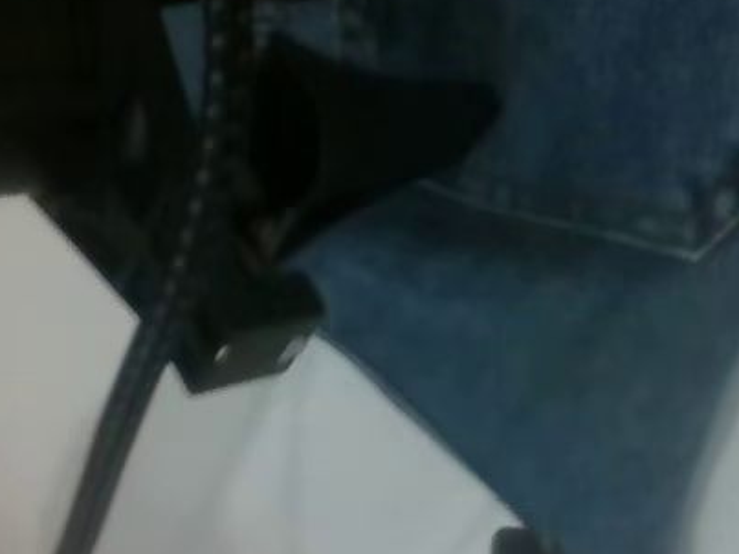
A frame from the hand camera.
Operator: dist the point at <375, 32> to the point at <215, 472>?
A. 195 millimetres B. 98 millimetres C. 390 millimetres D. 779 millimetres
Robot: A.
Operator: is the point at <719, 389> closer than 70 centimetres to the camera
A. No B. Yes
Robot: B.
